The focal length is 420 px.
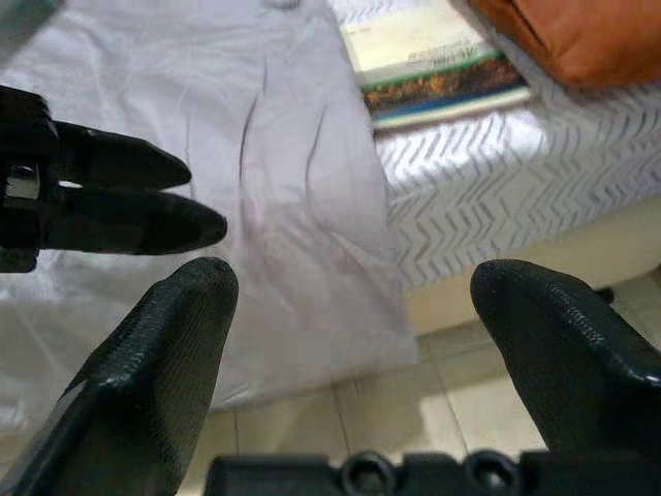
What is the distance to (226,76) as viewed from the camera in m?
0.566

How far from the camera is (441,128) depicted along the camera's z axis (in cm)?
47.8

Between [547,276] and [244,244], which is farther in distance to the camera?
[244,244]

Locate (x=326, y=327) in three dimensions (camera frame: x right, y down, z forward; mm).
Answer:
(-6, 116, 590)

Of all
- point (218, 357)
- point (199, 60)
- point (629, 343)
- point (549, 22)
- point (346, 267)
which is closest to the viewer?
point (629, 343)

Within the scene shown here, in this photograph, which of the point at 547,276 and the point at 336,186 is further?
the point at 336,186

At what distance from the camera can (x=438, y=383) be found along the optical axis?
0.761m

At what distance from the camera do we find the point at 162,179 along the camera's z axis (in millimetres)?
236

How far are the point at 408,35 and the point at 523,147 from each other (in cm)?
26.4

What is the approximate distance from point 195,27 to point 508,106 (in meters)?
0.558

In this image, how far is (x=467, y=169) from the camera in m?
0.461

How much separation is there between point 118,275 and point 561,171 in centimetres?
50.0

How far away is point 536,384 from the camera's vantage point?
0.261 feet

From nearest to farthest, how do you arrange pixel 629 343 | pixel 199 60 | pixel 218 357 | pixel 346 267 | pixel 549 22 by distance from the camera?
pixel 629 343
pixel 218 357
pixel 549 22
pixel 346 267
pixel 199 60

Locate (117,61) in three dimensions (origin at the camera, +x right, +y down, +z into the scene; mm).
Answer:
(-364, -310, 706)

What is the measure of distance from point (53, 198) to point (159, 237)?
0.045 metres

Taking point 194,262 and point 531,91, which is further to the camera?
point 531,91

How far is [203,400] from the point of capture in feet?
0.265

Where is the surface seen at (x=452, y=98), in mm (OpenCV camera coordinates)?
(145, -173, 496)

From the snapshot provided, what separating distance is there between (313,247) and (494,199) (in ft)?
0.725

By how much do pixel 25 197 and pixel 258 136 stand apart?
39.2 centimetres

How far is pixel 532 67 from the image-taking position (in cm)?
49.3

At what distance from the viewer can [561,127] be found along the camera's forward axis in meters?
0.457
